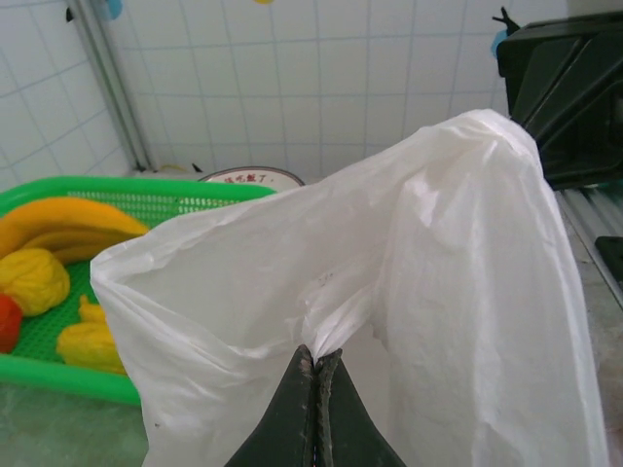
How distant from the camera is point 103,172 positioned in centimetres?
68.7

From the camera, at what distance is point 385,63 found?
59.3cm

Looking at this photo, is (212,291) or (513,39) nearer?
(212,291)

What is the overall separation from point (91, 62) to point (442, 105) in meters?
0.59

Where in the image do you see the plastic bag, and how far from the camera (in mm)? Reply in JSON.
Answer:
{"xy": [438, 293], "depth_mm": 89}

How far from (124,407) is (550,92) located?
389 mm

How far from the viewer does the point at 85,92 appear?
0.63 m

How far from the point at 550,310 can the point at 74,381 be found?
0.934 ft

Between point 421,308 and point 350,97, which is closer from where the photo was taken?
point 421,308

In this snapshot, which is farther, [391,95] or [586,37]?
[391,95]

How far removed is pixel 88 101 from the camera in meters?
0.64

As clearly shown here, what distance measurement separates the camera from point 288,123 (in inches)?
26.78

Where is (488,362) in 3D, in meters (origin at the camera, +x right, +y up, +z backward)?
(0.039, -0.028, -0.083)

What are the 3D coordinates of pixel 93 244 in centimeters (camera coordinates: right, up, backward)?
(-26.3, -1.1, -46.0)

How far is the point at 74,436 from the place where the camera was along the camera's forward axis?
0.32m

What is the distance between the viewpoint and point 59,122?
0.59 metres

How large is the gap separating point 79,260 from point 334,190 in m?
0.48

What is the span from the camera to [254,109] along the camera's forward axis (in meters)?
0.68
